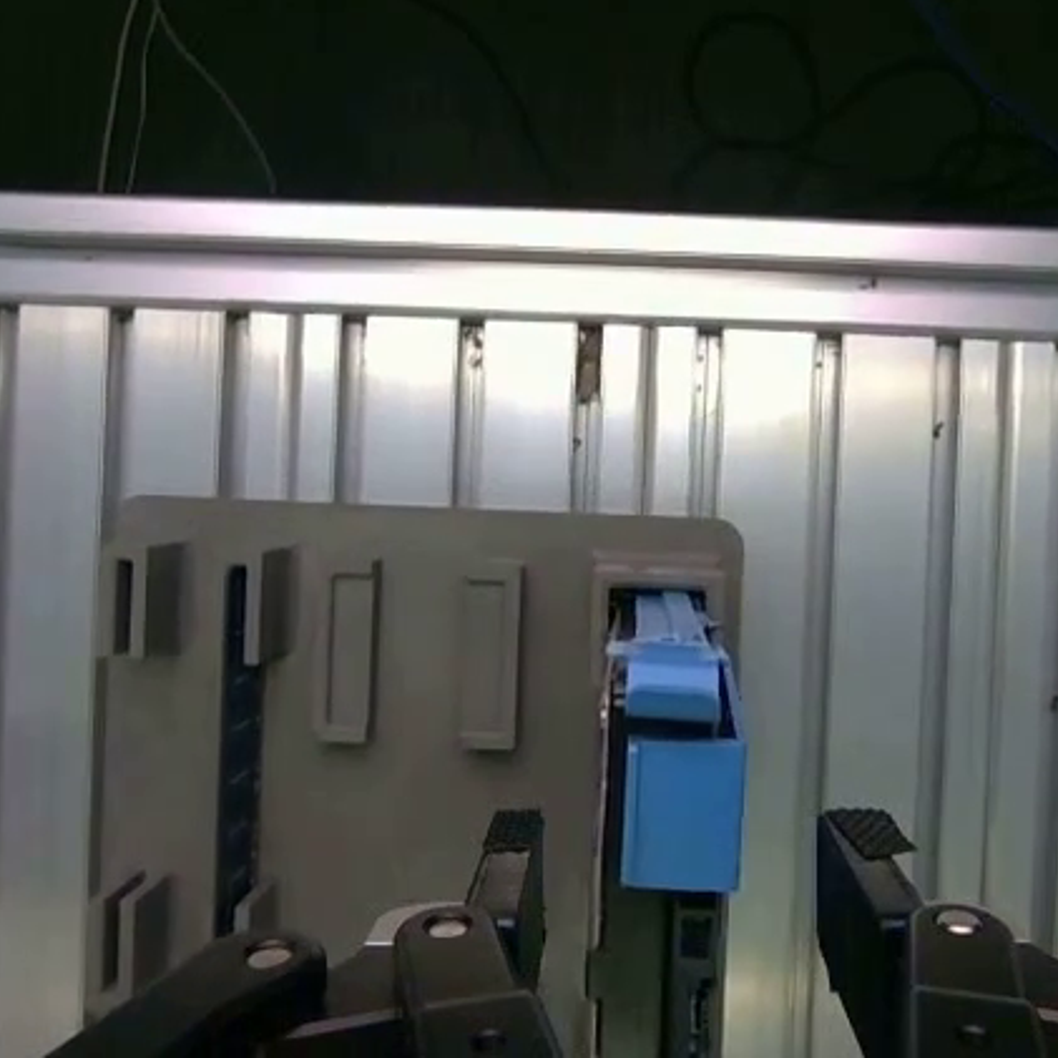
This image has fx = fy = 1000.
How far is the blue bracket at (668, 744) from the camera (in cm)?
17.9
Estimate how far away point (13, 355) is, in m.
0.339
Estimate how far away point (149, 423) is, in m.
0.337
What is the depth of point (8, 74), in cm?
119.5
